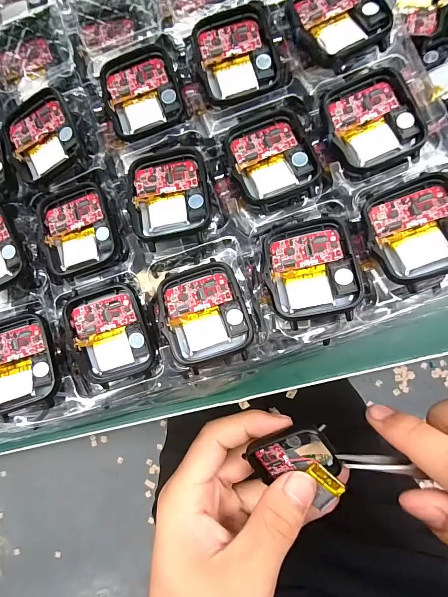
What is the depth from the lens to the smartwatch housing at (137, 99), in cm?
16.4
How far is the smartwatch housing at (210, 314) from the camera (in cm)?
14.5
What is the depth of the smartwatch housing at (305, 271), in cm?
14.0
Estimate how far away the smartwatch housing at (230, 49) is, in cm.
15.8
